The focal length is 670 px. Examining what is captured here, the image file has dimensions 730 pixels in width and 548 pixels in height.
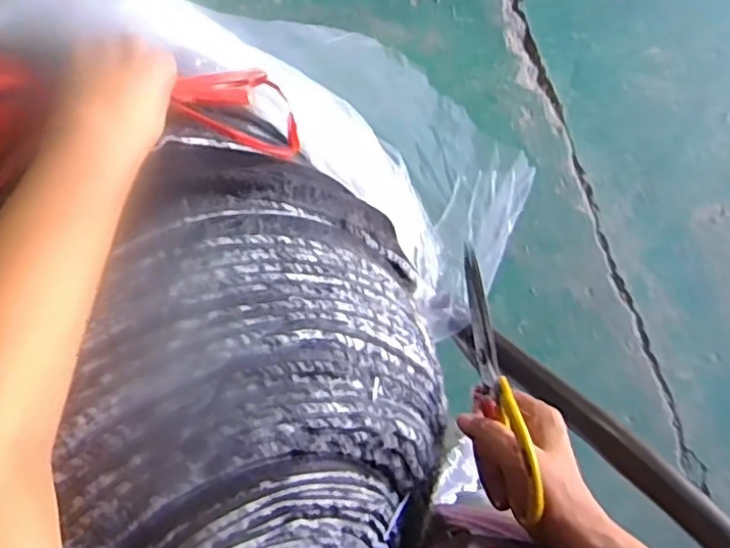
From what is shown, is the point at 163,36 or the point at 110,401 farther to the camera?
the point at 163,36

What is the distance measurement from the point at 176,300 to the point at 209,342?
0.032 metres

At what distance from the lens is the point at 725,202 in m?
1.722

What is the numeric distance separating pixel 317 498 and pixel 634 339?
1375mm

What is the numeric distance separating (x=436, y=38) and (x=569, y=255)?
71.4 centimetres

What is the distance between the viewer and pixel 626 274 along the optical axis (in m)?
1.662

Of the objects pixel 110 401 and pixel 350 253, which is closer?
pixel 110 401

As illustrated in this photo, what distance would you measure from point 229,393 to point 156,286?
0.248 ft

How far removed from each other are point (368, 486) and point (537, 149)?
4.847ft

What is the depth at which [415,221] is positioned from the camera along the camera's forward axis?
2.506 feet

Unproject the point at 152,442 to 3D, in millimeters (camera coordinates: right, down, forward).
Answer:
(-114, 91, 364)

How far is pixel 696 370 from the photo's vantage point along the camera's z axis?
1.571 metres

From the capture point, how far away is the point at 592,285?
164.3cm

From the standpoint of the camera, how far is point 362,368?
1.436ft

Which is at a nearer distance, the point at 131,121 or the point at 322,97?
the point at 131,121

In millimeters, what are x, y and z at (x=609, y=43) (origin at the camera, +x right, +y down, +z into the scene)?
(678, -640, 1857)

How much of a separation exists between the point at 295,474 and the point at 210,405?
7.0 centimetres

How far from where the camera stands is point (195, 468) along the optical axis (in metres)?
0.368

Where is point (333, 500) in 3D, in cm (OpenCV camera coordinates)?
(-1.9, 13.7, 40.9)

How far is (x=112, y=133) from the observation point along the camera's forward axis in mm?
439

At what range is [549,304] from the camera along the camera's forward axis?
161.5 centimetres

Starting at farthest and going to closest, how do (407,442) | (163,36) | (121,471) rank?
1. (163,36)
2. (407,442)
3. (121,471)

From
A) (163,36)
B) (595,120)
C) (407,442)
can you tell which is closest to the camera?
(407,442)
